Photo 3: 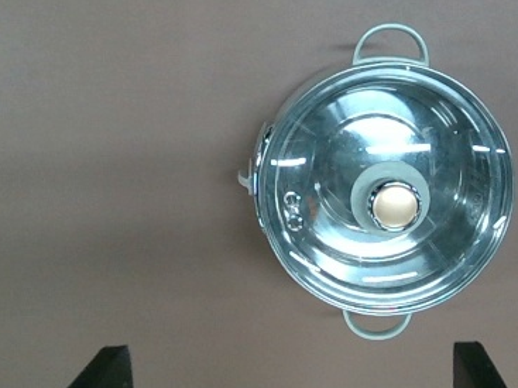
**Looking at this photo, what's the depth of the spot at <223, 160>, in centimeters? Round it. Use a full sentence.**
The image puts the spot at <223, 160> at a depth of 66 centimeters.

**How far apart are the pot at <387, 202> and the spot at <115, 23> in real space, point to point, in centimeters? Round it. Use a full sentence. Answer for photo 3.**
The Euclidean distance from the pot at <387, 202> to the spot at <115, 23> measures 38 centimeters.

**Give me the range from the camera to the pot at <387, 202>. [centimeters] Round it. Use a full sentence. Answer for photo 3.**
The camera is separated from the pot at <387, 202> by 48 centimeters.

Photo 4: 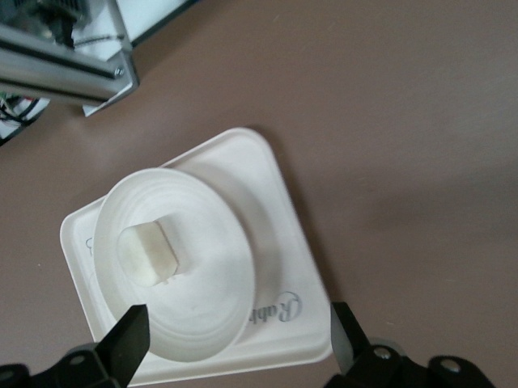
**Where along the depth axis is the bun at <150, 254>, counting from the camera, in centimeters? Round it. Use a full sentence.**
The image puts the bun at <150, 254> at a depth of 30 centimeters.

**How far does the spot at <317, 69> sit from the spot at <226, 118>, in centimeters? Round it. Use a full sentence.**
The straight-line distance between the spot at <226, 118> and the spot at <317, 69> is 9 centimeters.

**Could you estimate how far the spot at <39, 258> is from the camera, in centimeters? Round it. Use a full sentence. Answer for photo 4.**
Relative to the camera, the spot at <39, 258> sits at a depth of 42 centimeters.

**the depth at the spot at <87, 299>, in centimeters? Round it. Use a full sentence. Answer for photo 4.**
Measured from the camera, the spot at <87, 299> is 39 centimeters away.

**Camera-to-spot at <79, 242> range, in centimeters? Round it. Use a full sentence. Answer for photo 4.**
Relative to the camera, the spot at <79, 242> sits at a depth of 39 centimeters.

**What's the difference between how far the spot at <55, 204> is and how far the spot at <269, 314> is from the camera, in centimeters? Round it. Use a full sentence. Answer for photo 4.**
The spot at <55, 204> is farther from the camera than the spot at <269, 314> by 10 centimeters.

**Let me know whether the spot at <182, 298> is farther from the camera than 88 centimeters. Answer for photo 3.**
nope

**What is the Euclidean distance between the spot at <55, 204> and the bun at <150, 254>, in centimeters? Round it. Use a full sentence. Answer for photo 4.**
The real-world distance between the spot at <55, 204> and the bun at <150, 254> is approximately 19 centimeters.

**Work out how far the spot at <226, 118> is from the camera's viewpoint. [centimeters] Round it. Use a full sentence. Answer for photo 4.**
Seen from the camera, the spot at <226, 118> lies at a depth of 29 centimeters.

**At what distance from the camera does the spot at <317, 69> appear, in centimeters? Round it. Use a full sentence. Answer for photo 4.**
Along the camera's viewing axis, the spot at <317, 69> is 26 centimeters out.

